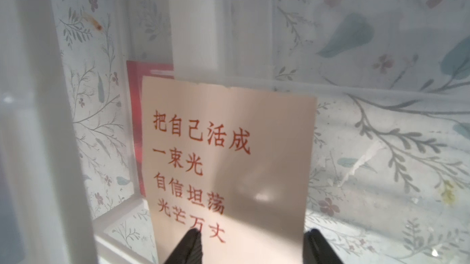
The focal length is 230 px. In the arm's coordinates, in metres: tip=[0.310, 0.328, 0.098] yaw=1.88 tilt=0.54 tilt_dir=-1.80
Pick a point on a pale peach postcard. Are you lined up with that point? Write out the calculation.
Pale peach postcard: at (228, 181)
Spot straight below the gripper: (262, 234)
Error right in the image ≈ -0.018 m
Error up in the image ≈ 0.020 m
Image right, in the arm's axes = (cos(yaw), sin(yaw)) = (cos(1.88), sin(1.88)) = (-0.304, 0.953)
Image up, in the arm's axes = (-sin(yaw), cos(yaw)) = (-0.953, -0.304)
Move = error right · image right + error up · image up = -0.018 · (-0.304, 0.953) + 0.020 · (-0.953, -0.304) = (-0.014, -0.023) m
New position = tip + move = (0.310, 0.328) + (-0.014, -0.023) = (0.296, 0.305) m
Length of the move = √((-0.014)² + (-0.023)²) = 0.027 m
Lined up (within 0.02 m)? 0.027 ≥ 0.02, so no
